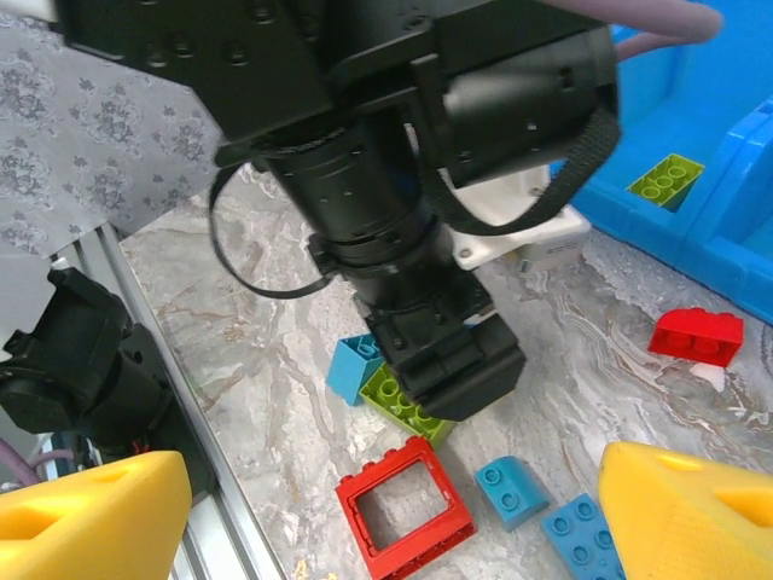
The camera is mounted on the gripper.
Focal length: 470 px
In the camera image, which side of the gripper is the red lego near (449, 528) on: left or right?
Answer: right
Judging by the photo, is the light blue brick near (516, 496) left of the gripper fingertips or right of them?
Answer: right
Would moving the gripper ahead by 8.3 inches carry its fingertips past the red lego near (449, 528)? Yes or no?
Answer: yes
